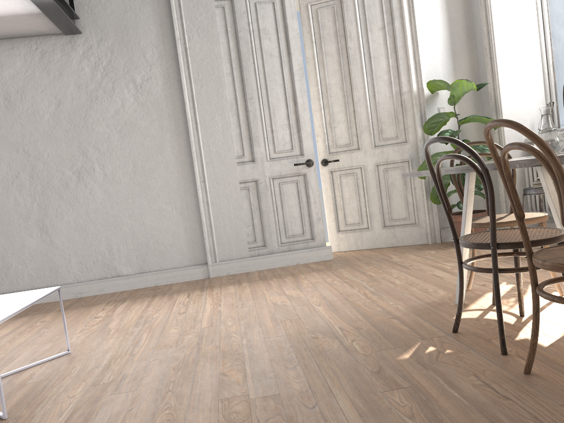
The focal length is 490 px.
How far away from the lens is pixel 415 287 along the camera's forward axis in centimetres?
330

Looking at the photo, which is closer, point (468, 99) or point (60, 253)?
point (60, 253)

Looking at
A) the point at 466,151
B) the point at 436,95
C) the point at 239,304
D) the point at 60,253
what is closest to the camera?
the point at 466,151

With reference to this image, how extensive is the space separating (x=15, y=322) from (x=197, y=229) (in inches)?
67.9

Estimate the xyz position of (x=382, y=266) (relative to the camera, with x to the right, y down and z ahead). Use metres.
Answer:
(0.86, 0.44, 4.18)

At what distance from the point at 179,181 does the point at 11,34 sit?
6.45 feet

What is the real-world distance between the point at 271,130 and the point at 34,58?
2299 millimetres

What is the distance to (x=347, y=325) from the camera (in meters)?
2.65

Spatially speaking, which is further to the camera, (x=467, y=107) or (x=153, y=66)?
(x=467, y=107)

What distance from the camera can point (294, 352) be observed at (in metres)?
2.35

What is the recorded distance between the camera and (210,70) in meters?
4.72

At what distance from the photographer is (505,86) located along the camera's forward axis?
4.69m

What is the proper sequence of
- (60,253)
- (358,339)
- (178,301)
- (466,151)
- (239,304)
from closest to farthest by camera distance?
(466,151) → (358,339) → (239,304) → (178,301) → (60,253)

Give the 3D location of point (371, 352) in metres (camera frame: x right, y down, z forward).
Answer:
(0.41, 0.62, 2.21)

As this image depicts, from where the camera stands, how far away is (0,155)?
453cm

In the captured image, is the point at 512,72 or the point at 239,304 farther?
the point at 512,72

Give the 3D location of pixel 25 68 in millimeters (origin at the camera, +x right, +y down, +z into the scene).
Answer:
(-2375, -1365, 4515)

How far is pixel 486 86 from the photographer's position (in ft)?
16.1

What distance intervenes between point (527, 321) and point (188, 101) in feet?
11.5

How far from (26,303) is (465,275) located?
228cm

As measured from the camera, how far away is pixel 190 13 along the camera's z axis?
4669 millimetres

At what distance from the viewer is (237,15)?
15.6 ft

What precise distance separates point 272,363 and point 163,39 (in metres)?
3.54
